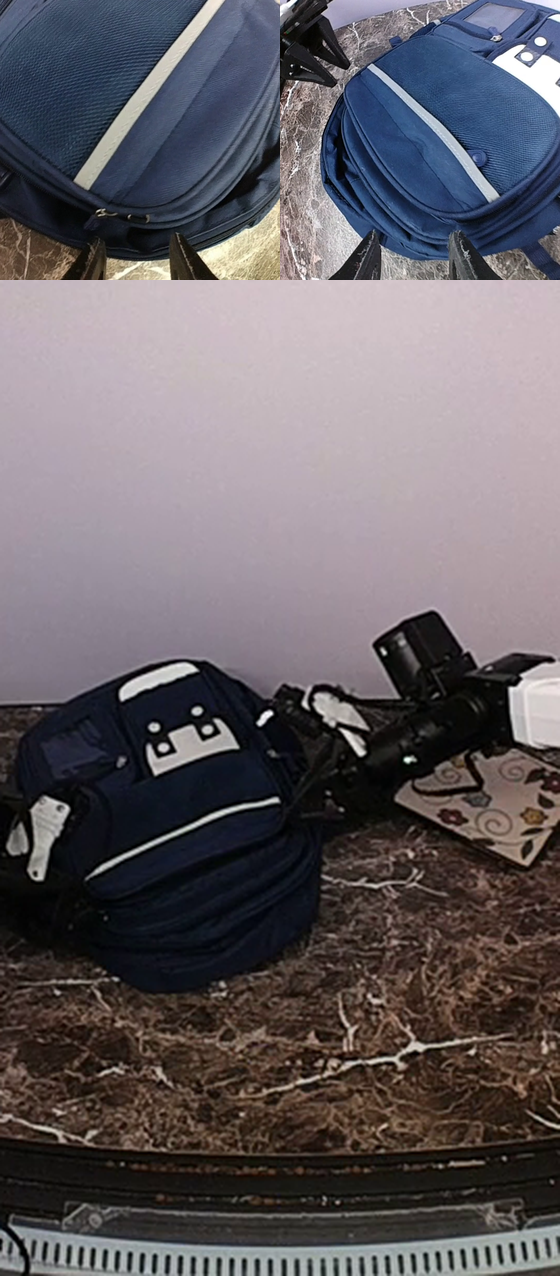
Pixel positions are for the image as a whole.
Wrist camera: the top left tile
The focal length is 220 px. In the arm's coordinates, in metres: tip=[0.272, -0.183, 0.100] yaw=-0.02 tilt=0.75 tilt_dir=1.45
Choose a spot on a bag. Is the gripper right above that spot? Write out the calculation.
Bag: pixel (144, 93)
Spot straight below the gripper: (131, 232)
Offset right in the image ≈ 0.004 m
Offset up in the image ≈ 0.075 m
Image right, in the arm's axes = (cos(yaw), sin(yaw)) = (cos(-0.02), sin(-0.02)) = (1.000, -0.020)
Image up, in the arm's axes = (-sin(yaw), cos(yaw)) = (0.020, 1.000)
Move = offset right × image right + offset up × image up = 0.004 × (1.000, -0.020) + 0.075 × (0.020, 1.000) = (0.005, 0.075) m
New position = tip + move = (0.272, -0.183) + (0.005, 0.075) = (0.277, -0.108) m
Length of the move = √(0.005² + 0.075²) = 0.075 m
Lined up (within 0.02 m)? 0.075 ≥ 0.02, so no
